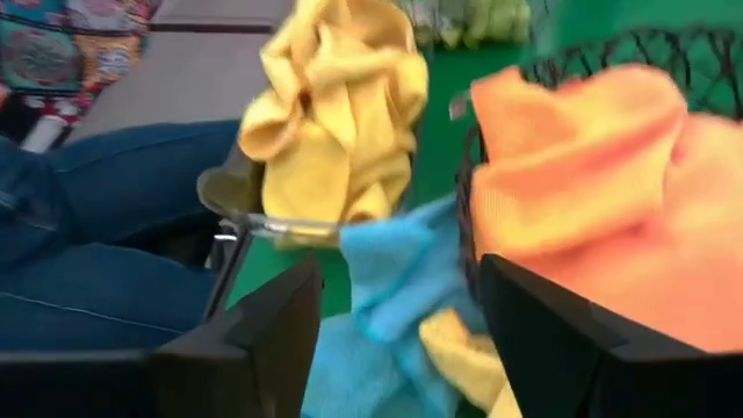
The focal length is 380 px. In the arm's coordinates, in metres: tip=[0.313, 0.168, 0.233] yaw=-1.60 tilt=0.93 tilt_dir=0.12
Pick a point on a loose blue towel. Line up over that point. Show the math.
Loose blue towel: at (389, 273)
Spot straight below the gripper: (438, 370)
Offset right in the image ≈ -0.025 m
Offset up in the image ≈ 0.054 m
Image right, in the arm's axes = (cos(yaw), sin(yaw)) = (cos(-1.60), sin(-1.60)) = (-0.029, -1.000)
Image up, in the arm's axes = (-sin(yaw), cos(yaw)) = (1.000, -0.029)
Move = offset right × image right + offset up × image up = -0.025 × (-0.029, -1.000) + 0.054 × (1.000, -0.029) = (0.055, 0.023) m
Goal = tip + move = (0.313, 0.168) + (0.055, 0.023) = (0.368, 0.191) m
Length of the move = √(0.055² + 0.023²) = 0.060 m
Lined up before moving (within 0.02 m)? 0.060 ≥ 0.02, so no
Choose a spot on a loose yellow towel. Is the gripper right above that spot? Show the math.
Loose yellow towel: at (464, 350)
Spot straight below the gripper: (438, 370)
Offset right in the image ≈ 0.019 m
Offset up in the image ≈ 0.010 m
Image right, in the arm's axes = (cos(yaw), sin(yaw)) = (cos(-1.60), sin(-1.60)) = (-0.029, -1.000)
Image up, in the arm's axes = (-sin(yaw), cos(yaw)) = (1.000, -0.029)
Move = offset right × image right + offset up × image up = 0.019 × (-0.029, -1.000) + 0.010 × (1.000, -0.029) = (0.009, -0.019) m
Goal = tip + move = (0.313, 0.168) + (0.009, -0.019) = (0.322, 0.149) m
Length of the move = √(0.009² + (-0.019)²) = 0.021 m
Lined up (within 0.02 m)? 0.021 ≥ 0.02, so no
